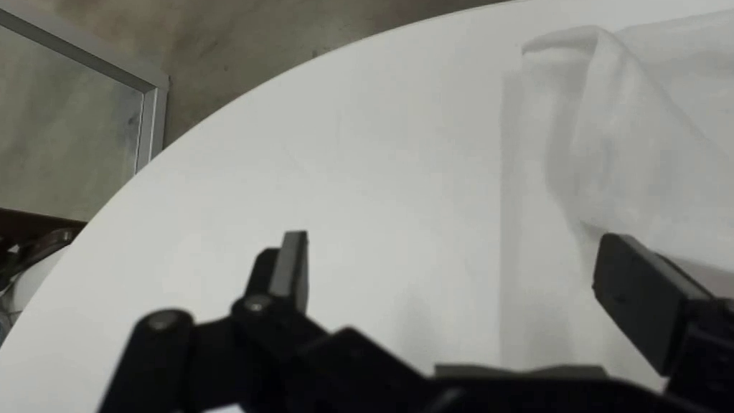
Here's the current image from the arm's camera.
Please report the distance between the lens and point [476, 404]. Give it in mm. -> I'd say 80 mm.
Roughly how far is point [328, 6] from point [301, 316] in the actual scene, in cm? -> About 142.1 cm apart.
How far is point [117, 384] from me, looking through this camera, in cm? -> It's 9.0 cm away.
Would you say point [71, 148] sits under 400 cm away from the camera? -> yes
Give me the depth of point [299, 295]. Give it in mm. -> About 130 mm.
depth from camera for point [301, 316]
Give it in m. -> Approximately 0.112 m.
